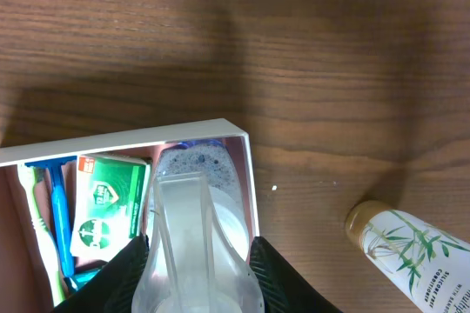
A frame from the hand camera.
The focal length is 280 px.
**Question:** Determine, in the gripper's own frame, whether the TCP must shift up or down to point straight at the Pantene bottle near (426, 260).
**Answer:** down

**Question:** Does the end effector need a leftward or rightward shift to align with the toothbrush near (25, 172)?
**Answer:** left

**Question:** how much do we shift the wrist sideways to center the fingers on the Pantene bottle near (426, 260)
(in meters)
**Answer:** right by 0.147

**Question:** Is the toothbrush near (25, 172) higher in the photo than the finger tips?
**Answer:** yes

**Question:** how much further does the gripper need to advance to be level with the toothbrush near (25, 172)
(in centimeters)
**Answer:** 11.9

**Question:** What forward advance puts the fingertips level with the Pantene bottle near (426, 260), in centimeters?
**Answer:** 6.6

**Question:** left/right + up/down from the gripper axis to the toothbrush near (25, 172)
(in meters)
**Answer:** left by 0.134, then down by 0.031

